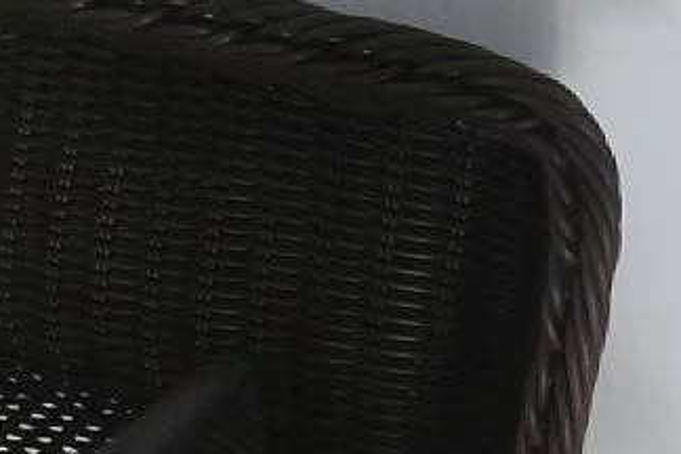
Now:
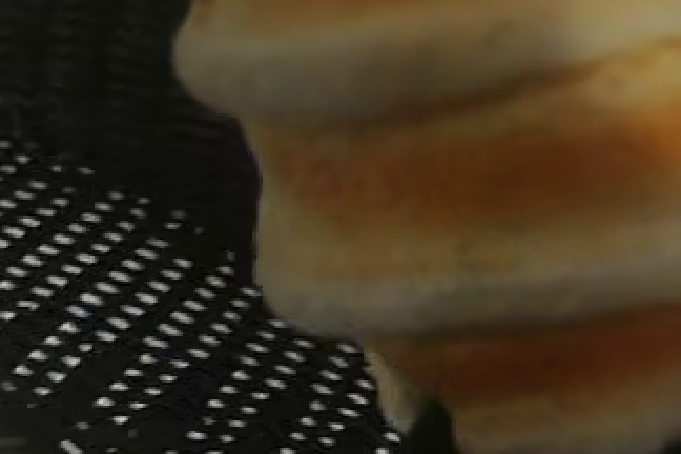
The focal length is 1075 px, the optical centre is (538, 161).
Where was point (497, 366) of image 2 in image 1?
moved
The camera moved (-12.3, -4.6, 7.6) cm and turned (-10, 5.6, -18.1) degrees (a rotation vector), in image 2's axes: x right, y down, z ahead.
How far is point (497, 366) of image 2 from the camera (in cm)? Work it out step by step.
Match in image 1: it moved, so can't triangulate
Estimated depth: about 9.3 cm
